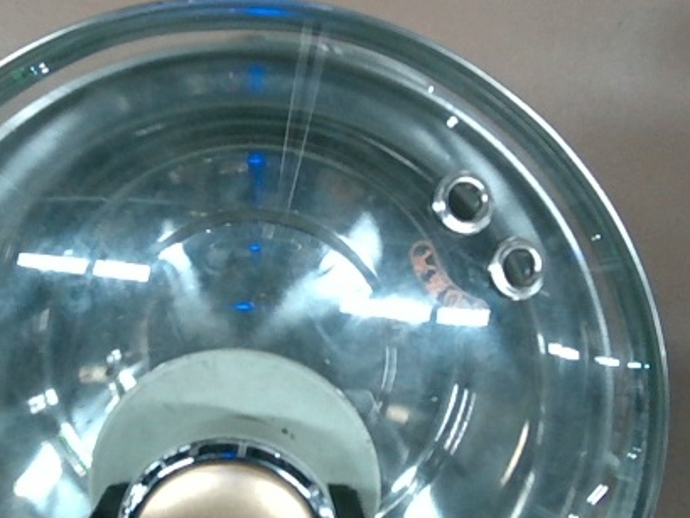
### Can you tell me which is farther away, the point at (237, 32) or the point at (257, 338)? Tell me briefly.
The point at (257, 338), by depth.

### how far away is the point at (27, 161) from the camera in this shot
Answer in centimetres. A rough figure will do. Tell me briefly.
I'd say 19 centimeters.

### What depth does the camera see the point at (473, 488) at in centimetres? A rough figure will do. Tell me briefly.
It's about 22 centimeters away.

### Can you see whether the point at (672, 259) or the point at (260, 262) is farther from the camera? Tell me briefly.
That's the point at (672, 259).

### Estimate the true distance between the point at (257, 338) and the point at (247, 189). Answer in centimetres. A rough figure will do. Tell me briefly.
It's about 5 centimeters.

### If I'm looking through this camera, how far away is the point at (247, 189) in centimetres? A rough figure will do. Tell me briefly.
22 centimeters.

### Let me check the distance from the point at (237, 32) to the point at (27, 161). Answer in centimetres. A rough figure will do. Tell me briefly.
It comes to 7 centimeters.

